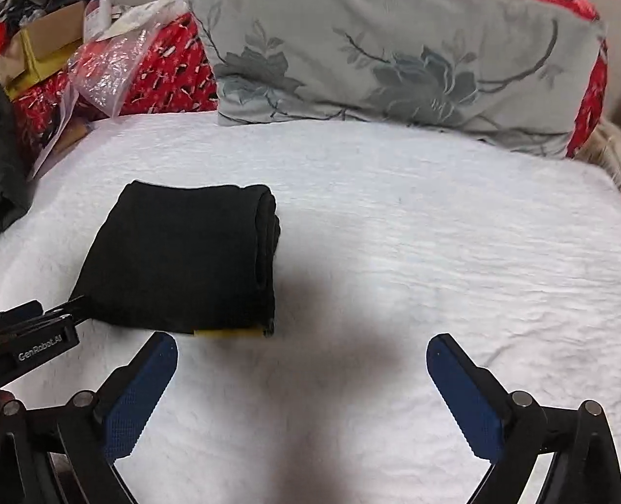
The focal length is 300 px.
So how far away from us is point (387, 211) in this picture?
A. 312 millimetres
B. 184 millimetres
A. 312 millimetres
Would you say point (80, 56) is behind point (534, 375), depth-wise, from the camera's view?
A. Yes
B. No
A. Yes
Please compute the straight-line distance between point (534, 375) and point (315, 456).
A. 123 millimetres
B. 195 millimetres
B. 195 millimetres
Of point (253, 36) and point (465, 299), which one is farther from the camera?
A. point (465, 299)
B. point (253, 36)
B. point (253, 36)
